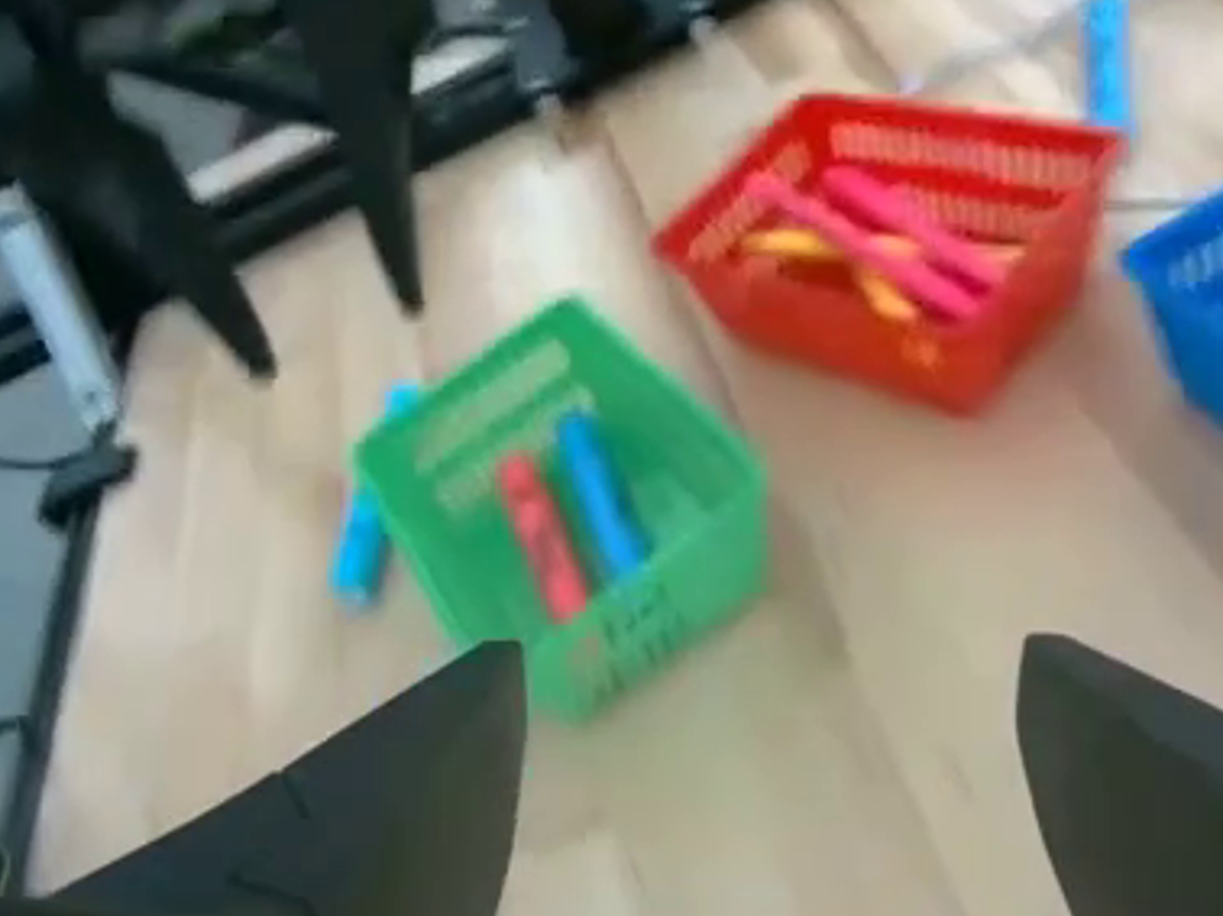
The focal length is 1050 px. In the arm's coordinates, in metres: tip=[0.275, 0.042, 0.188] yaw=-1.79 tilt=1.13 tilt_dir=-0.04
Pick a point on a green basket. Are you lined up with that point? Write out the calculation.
Green basket: at (567, 519)
Where the gripper would land, going straight down: below the image
Error right in the image ≈ -0.135 m
Error up in the image ≈ 0.223 m
Image right, in the arm's axes = (cos(yaw), sin(yaw)) = (cos(-1.79), sin(-1.79)) = (-0.217, -0.976)
Image up, in the arm's axes = (-sin(yaw), cos(yaw)) = (0.976, -0.217)
Move = error right * image right + error up * image up = -0.135 * (-0.217, -0.976) + 0.223 * (0.976, -0.217) = (0.247, 0.083) m
Target = tip + move = (0.275, 0.042) + (0.247, 0.083) = (0.522, 0.125) m
Distance to move = sqrt(0.247^2 + 0.083^2) = 0.261 m
Lined up (within 0.02 m)? 0.261 >= 0.02, so no
